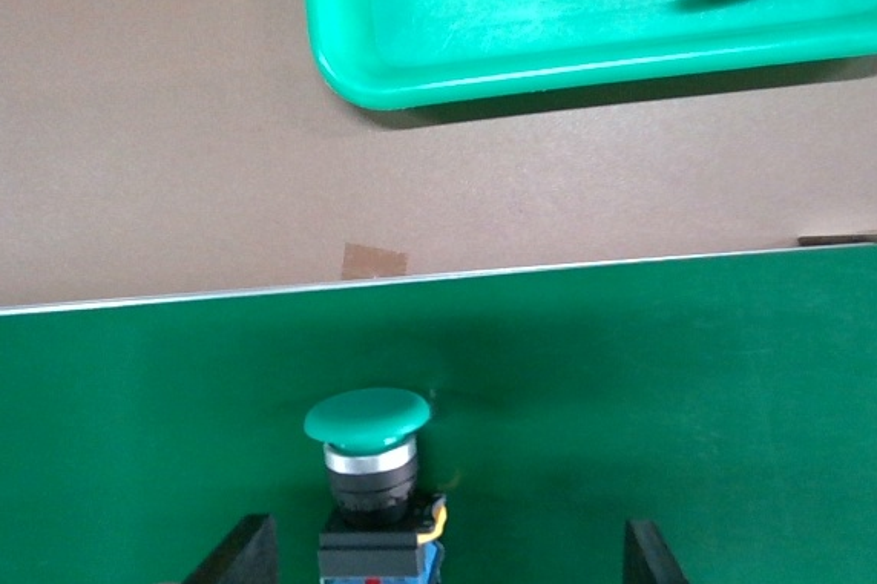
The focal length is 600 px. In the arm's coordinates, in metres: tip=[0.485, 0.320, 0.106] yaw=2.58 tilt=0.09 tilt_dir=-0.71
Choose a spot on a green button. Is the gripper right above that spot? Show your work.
Green button: at (362, 422)
Spot straight below the gripper: (473, 477)
Offset right in the image ≈ -0.030 m
Offset up in the image ≈ 0.027 m
Image right, in the arm's axes = (cos(yaw), sin(yaw)) = (cos(2.58), sin(2.58)) = (-0.846, 0.533)
Image up, in the arm's axes = (-sin(yaw), cos(yaw)) = (-0.533, -0.846)
Move = offset right * image right + offset up * image up = -0.030 * (-0.846, 0.533) + 0.027 * (-0.533, -0.846) = (0.011, -0.039) m
New position = tip + move = (0.485, 0.320) + (0.011, -0.039) = (0.496, 0.281) m
Distance to move = sqrt(0.011^2 + (-0.039)^2) = 0.041 m
Lined up (within 0.02 m)? 0.041 >= 0.02, so no
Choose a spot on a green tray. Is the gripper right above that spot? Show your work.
Green tray: at (414, 25)
Spot straight below the gripper: (473, 477)
Offset right in the image ≈ -0.029 m
Offset up in the image ≈ 0.176 m
Image right, in the arm's axes = (cos(yaw), sin(yaw)) = (cos(2.58), sin(2.58)) = (-0.846, 0.533)
Image up, in the arm's axes = (-sin(yaw), cos(yaw)) = (-0.533, -0.846)
Move = offset right * image right + offset up * image up = -0.029 * (-0.846, 0.533) + 0.176 * (-0.533, -0.846) = (-0.069, -0.164) m
New position = tip + move = (0.485, 0.320) + (-0.069, -0.164) = (0.416, 0.156) m
Distance to move = sqrt((-0.069)^2 + (-0.164)^2) = 0.178 m
Lined up (within 0.02 m)? 0.178 >= 0.02, so no
